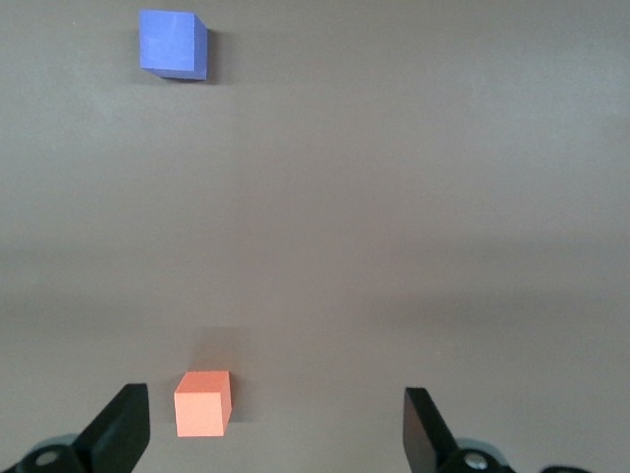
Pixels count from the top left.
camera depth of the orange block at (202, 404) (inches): 21.7
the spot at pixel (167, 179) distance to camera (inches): 21.7
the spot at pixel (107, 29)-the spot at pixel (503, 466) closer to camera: spot at pixel (503, 466)
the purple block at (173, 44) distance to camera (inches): 18.3
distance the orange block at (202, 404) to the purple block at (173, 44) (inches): 17.0
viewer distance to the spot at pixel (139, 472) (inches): 24.9
